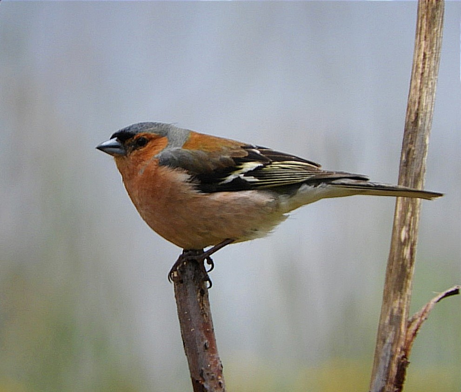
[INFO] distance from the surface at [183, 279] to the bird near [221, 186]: 0.047 m.
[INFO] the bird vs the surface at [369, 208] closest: The bird.
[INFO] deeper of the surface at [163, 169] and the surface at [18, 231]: The surface at [18, 231].
